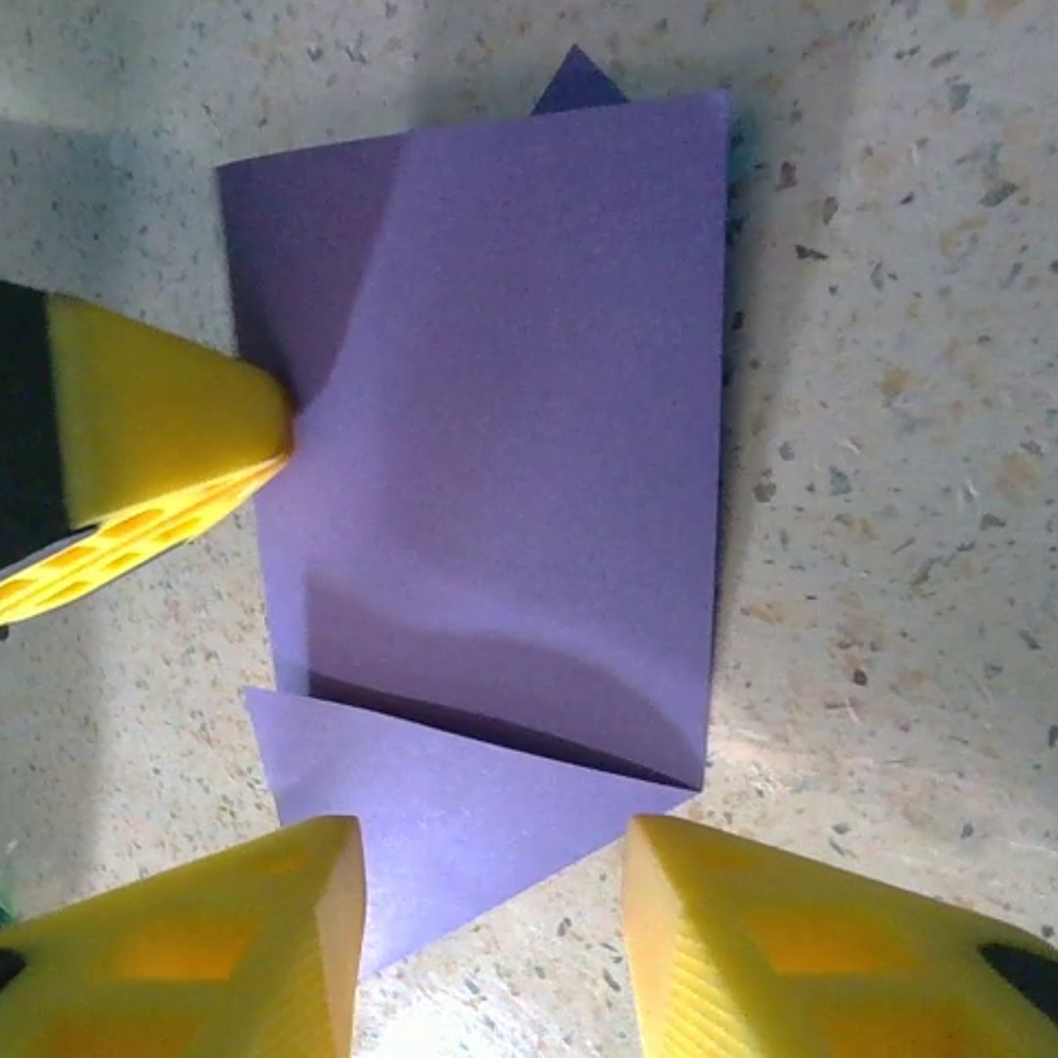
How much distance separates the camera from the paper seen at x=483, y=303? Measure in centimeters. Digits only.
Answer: 13.0
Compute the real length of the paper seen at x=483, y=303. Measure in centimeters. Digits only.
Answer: 13.1
